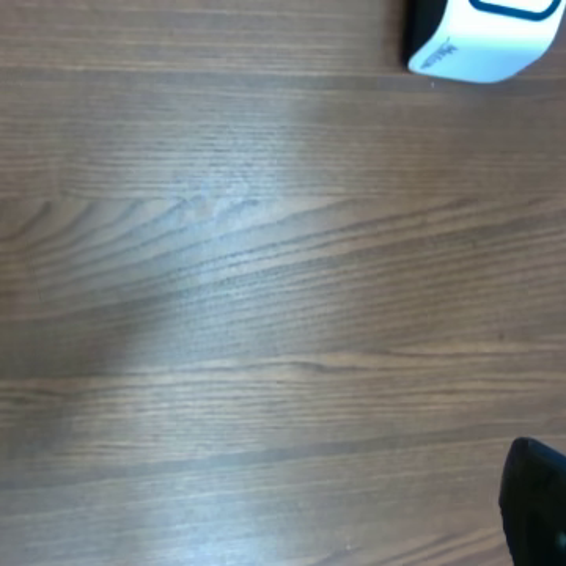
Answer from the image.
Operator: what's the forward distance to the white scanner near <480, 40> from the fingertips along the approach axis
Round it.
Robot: Something like 31 centimeters.
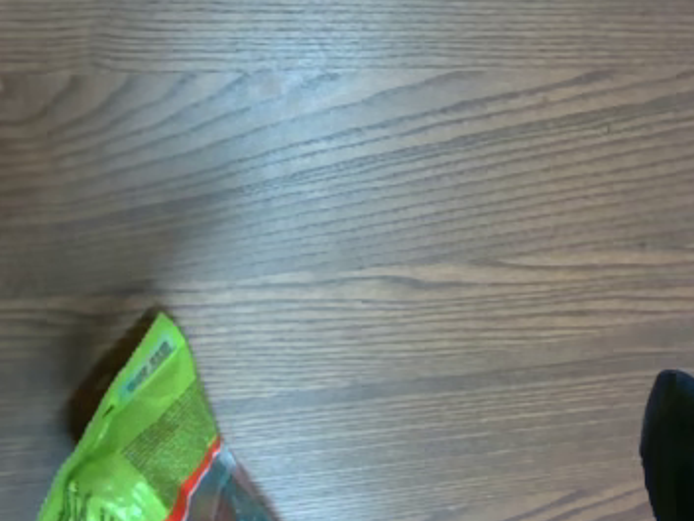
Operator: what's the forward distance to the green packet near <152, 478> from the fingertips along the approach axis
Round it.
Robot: Something like 14 centimeters.
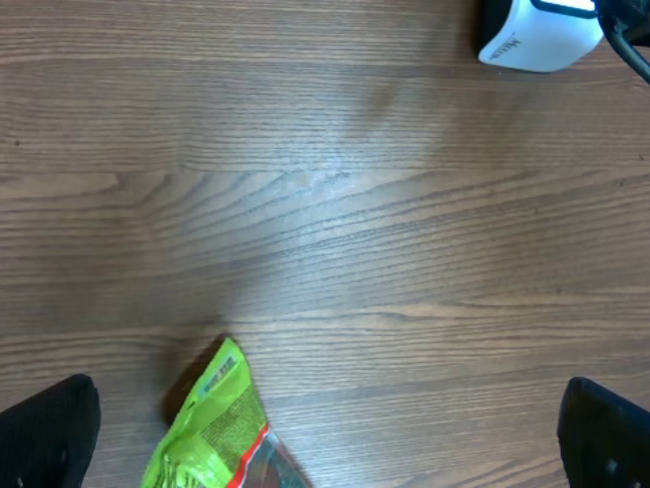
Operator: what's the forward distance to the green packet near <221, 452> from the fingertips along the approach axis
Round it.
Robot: Something like 14 centimeters.
